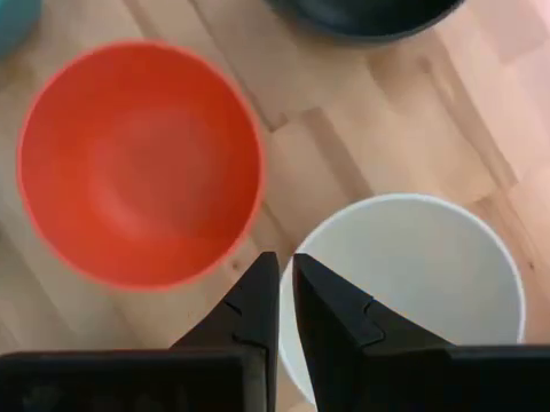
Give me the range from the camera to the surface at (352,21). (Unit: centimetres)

It's about 28.4 cm away.

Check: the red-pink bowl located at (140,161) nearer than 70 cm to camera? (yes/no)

yes

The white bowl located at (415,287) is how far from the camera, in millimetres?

Depth: 290 mm.

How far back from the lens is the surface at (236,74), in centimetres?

About 28.5 cm.

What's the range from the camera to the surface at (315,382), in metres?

0.086 m from the camera.

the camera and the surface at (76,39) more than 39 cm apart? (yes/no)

no

